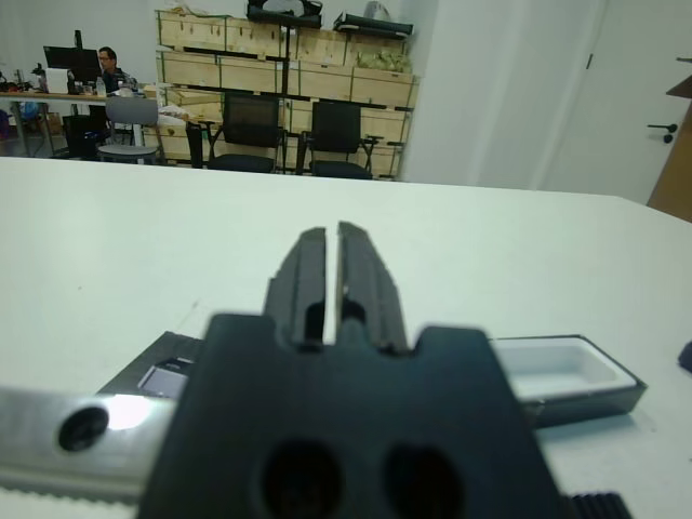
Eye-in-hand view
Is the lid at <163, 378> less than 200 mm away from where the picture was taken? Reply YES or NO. YES.
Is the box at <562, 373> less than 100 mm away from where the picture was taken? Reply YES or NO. NO.
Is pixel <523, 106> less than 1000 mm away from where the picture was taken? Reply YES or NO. NO.
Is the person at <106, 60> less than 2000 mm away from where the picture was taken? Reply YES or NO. NO.
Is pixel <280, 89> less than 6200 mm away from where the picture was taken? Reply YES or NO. YES.
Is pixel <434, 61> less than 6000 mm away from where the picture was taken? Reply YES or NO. YES.
